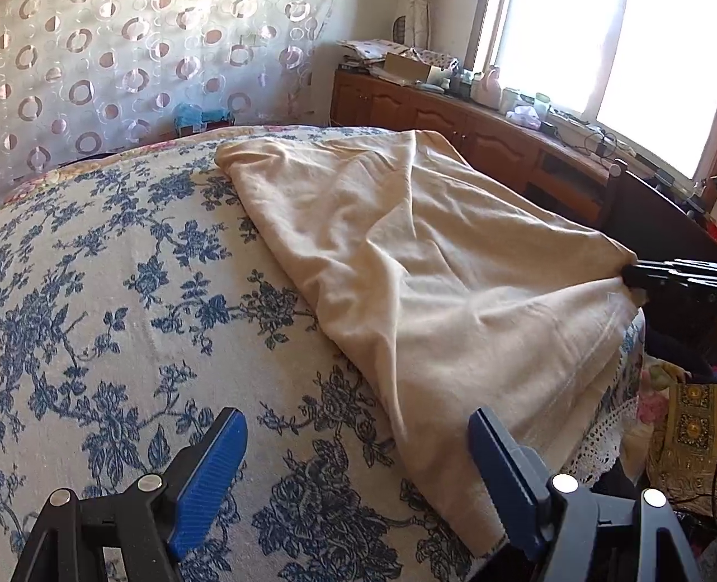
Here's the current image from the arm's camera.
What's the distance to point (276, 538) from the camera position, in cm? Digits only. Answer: 9.6
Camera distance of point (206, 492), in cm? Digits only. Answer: 7.3
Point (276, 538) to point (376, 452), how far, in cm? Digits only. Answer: 5.3
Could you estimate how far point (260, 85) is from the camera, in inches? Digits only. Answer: 67.6
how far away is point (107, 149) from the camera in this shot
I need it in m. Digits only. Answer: 1.407
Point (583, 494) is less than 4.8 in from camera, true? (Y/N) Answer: Y
